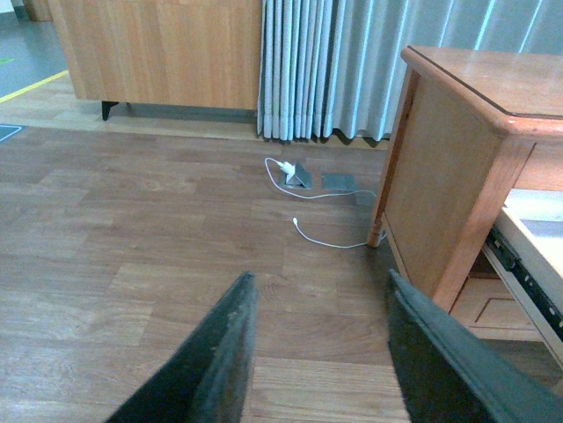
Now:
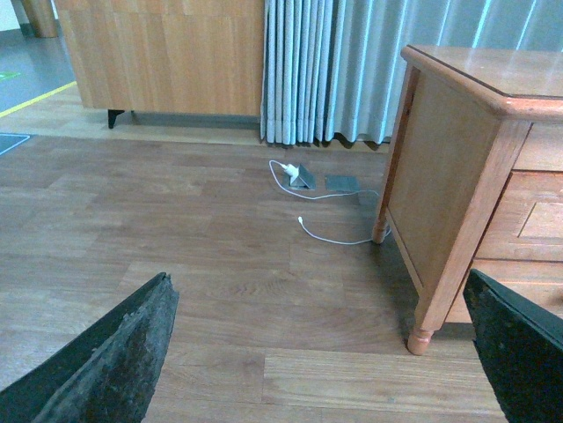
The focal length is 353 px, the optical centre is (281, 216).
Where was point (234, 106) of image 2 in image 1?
[230, 99]
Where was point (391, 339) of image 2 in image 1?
[383, 349]
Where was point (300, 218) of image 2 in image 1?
[295, 219]
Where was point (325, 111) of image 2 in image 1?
[323, 107]
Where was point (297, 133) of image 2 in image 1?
[295, 129]
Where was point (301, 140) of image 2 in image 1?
[298, 136]
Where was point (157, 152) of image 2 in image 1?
[151, 147]
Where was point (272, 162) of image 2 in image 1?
[268, 160]
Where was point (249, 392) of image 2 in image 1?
hidden
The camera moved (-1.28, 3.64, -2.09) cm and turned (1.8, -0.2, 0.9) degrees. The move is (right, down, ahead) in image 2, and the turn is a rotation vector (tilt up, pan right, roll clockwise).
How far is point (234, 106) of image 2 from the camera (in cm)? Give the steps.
In image 1: (230, 99)
Lens distortion: small
Without the rotation = (230, 99) rotated by (-1.8, 0.2, -0.9) degrees = (230, 112)
Disparity in y = 112 - 106 = 6 px, too small to triangulate
Depth ≈ 163.6 cm
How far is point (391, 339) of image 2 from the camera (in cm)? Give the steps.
In image 1: (383, 349)
Lens distortion: small
Without the rotation = (383, 349) rotated by (-1.8, 0.2, -0.9) degrees = (388, 360)
Disparity in y = 360 - 339 = 21 px
Pixels from centre = 360 - 216 = 144 px
Depth = (focal length × move down - pixels from centre × move ahead) / disparity = (353 × 3.64 - 144 × (-2.09)) / 21 = (1284.92 - (-300.96)) / 21 = 1585.88 / 21 = 75.5 cm
